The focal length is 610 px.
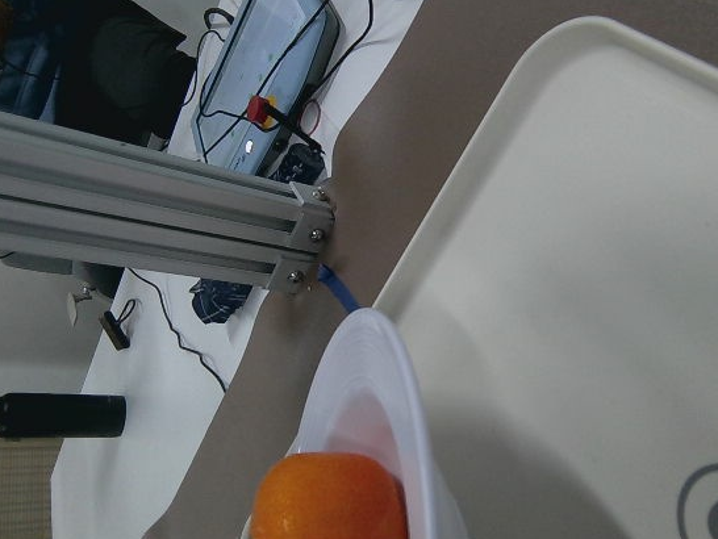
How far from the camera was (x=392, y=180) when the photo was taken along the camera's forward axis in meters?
0.337

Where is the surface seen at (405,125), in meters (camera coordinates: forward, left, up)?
(0.334, -0.026, 0.080)

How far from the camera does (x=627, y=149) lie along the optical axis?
8.68 inches

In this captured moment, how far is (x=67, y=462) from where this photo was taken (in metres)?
1.354

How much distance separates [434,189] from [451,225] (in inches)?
1.02

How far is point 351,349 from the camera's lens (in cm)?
23.4

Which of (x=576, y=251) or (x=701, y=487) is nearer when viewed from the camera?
(x=701, y=487)

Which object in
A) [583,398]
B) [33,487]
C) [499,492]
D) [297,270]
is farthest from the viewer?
[33,487]

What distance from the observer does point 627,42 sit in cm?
22.3

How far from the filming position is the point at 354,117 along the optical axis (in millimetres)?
377

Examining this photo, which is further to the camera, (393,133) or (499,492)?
(393,133)

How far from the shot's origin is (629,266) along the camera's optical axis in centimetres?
21.4

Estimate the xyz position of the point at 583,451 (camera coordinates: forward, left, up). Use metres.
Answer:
(0.219, -0.081, -0.066)

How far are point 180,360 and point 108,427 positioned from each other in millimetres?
281

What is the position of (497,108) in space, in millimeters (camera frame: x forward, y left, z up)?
(267, -61, 71)

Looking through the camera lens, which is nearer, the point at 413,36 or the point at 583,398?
the point at 583,398

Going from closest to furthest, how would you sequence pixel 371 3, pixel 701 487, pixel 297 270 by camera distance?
pixel 701 487, pixel 297 270, pixel 371 3

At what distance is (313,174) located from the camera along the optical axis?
61.5 cm

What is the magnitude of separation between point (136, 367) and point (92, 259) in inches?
29.79

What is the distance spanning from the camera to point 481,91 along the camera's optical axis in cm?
28.9

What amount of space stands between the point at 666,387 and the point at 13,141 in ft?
0.978

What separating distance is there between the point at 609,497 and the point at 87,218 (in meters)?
0.279
